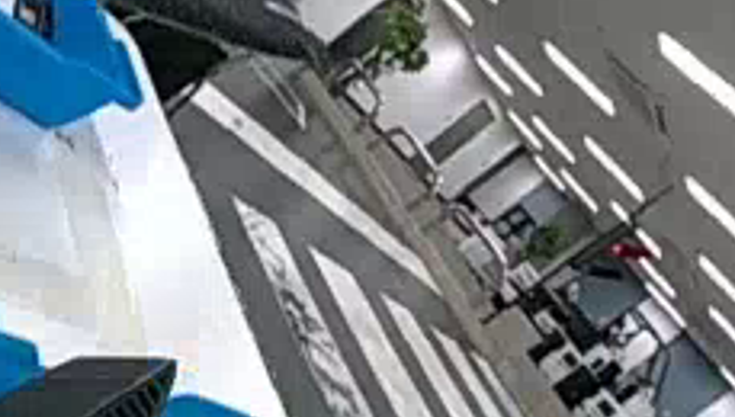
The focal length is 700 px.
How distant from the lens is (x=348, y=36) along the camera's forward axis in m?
8.27

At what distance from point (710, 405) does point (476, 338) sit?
5.09 m

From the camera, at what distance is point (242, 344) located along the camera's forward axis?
641 mm

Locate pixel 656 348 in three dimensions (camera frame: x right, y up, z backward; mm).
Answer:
(4088, -1974, -9681)

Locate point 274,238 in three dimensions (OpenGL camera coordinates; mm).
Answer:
(-467, -150, -3653)

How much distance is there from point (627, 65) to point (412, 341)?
298.5cm

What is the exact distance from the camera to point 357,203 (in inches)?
258.46

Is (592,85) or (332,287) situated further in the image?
(592,85)

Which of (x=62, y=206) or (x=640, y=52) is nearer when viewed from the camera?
(x=62, y=206)

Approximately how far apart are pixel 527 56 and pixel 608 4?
239.4 cm

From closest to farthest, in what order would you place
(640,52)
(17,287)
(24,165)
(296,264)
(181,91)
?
(17,287)
(24,165)
(181,91)
(296,264)
(640,52)

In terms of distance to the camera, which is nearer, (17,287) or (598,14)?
(17,287)

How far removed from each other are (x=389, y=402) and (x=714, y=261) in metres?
5.49

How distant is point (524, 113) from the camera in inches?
342.30

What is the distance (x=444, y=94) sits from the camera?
28.092ft

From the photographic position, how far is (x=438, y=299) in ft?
22.33

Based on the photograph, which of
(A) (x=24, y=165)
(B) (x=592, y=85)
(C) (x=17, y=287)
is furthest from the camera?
(B) (x=592, y=85)

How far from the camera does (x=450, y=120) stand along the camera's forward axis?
8.63m

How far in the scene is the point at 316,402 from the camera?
2.74 metres

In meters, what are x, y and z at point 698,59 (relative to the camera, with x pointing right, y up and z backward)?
(2.203, 0.993, -4.409)

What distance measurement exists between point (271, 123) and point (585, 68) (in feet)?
10.10

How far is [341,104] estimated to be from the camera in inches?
327.58

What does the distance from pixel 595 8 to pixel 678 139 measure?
4.639 ft
